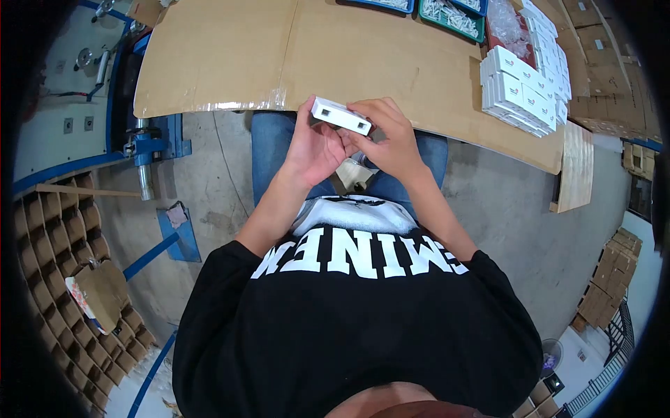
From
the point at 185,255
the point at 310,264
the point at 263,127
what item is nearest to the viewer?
the point at 310,264

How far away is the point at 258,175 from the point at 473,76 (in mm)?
703

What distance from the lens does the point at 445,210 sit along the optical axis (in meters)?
0.35

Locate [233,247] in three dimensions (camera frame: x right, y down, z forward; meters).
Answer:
(-0.186, 0.079, 0.333)

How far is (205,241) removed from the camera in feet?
4.40

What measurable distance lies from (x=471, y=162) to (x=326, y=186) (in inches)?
47.55

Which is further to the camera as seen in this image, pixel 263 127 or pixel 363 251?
pixel 263 127

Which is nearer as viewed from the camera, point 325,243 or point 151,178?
point 325,243

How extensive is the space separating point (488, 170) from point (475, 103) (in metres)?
1.01

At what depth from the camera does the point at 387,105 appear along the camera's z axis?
0.30 metres

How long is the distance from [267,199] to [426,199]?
266mm

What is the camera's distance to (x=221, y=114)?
114.0cm

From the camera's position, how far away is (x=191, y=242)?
1318 millimetres

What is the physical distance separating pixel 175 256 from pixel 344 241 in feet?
5.70

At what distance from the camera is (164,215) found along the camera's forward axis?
1255 mm

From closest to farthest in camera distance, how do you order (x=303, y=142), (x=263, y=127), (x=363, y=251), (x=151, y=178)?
1. (x=363, y=251)
2. (x=303, y=142)
3. (x=263, y=127)
4. (x=151, y=178)

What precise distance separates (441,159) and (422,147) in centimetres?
8.0

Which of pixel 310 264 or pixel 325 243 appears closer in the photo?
pixel 310 264

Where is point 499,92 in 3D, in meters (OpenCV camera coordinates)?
(0.437, -0.302, 0.406)

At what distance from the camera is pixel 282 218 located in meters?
0.34

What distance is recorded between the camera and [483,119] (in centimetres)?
52.6

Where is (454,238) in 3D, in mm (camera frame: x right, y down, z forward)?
(212, 67, 354)

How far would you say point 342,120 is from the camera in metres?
0.29
